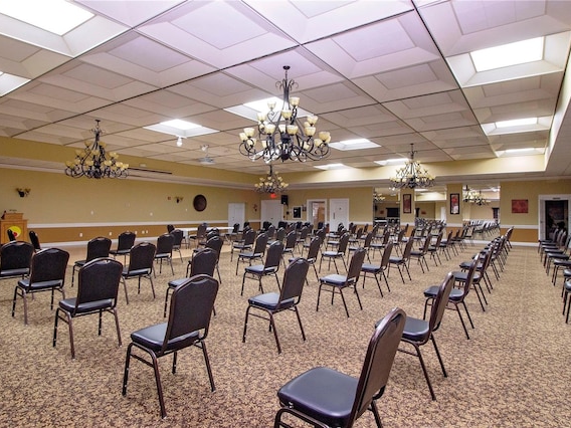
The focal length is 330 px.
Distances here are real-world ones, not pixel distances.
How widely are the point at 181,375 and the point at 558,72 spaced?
5937mm

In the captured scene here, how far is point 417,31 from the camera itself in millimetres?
3640

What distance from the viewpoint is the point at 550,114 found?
21.5ft

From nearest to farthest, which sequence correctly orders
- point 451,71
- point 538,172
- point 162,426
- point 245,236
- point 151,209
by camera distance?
point 162,426 < point 451,71 < point 245,236 < point 538,172 < point 151,209

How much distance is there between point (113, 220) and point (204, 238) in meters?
4.57

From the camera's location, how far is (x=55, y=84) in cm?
527

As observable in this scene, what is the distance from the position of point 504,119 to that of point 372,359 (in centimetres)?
733

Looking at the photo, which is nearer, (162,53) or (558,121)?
(162,53)

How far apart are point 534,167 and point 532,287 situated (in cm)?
721

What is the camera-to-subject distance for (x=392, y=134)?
835 cm

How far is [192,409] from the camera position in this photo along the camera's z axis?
2337mm

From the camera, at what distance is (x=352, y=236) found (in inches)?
463

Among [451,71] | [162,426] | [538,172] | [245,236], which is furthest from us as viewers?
[538,172]

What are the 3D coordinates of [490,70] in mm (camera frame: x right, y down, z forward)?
(2999, -2101, 4926)

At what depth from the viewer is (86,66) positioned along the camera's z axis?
4627mm

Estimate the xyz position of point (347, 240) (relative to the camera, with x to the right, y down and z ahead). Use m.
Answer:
(1.38, 0.60, 7.47)

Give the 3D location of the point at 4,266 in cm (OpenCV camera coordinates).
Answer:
(-377, 71, 446)

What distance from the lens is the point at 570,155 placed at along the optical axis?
27.6 feet

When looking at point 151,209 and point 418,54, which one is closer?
point 418,54

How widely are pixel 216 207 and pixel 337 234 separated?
754cm

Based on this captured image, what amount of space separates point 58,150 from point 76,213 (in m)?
2.92

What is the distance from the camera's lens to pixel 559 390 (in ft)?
8.68

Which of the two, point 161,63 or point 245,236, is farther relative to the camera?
point 245,236
